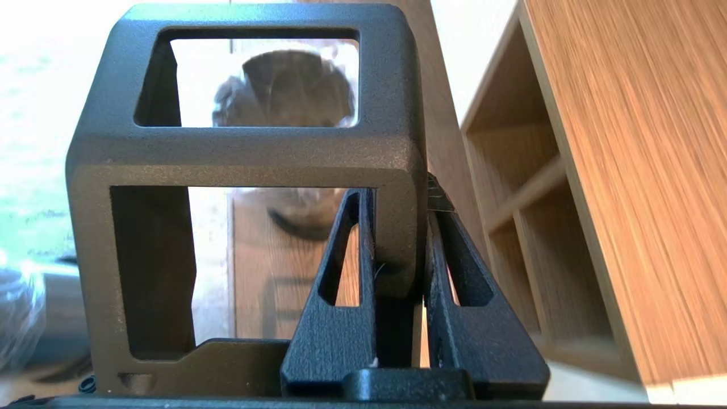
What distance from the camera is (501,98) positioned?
52.3cm

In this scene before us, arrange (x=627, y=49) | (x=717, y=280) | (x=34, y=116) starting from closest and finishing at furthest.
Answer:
(x=717, y=280)
(x=627, y=49)
(x=34, y=116)

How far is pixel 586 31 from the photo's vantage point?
36.3cm

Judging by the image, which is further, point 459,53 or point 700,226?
point 459,53

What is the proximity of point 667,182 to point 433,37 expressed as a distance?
0.633 m

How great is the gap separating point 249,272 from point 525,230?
501 mm

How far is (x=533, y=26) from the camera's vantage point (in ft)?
1.188

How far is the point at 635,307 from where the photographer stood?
11.43 inches

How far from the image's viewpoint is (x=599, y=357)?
1.073 ft

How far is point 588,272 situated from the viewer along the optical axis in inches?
17.22

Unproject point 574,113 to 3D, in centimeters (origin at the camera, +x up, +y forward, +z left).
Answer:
(8.9, 34.4, -20.3)

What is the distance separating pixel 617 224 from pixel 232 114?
0.448 m

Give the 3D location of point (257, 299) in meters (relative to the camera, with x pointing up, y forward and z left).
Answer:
(-0.176, 0.690, 0.199)

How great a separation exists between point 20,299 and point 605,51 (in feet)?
2.576

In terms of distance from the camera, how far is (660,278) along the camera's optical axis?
298 millimetres

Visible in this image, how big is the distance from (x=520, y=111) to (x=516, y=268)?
0.246m

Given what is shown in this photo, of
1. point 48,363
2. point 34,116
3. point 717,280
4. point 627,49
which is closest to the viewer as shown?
point 717,280

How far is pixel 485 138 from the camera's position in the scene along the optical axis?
618 mm

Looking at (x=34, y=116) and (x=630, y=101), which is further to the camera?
(x=34, y=116)

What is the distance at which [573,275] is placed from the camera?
436 mm

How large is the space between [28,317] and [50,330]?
0.043m

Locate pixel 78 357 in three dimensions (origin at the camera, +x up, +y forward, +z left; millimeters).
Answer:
(-261, 625, 491)
